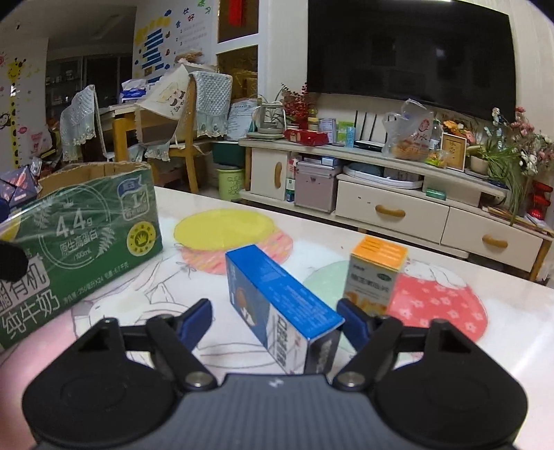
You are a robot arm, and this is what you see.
**Find the depth of the spot at pixel (298, 382). (Unit: cm)**
5.4cm

**how far apart the blue medicine box near (277, 298) and the spot at pixel (467, 217)
(Unit: cm)**
108.3cm

**The orange-topped box near (376, 273) and the spot at pixel (134, 128): how much farther off is the second one in cm?**
117.1cm

**How far apart are the spot at pixel (386, 62) and the orange-topped box near (376, 273) in real space, point to point in cm?**
134.1cm

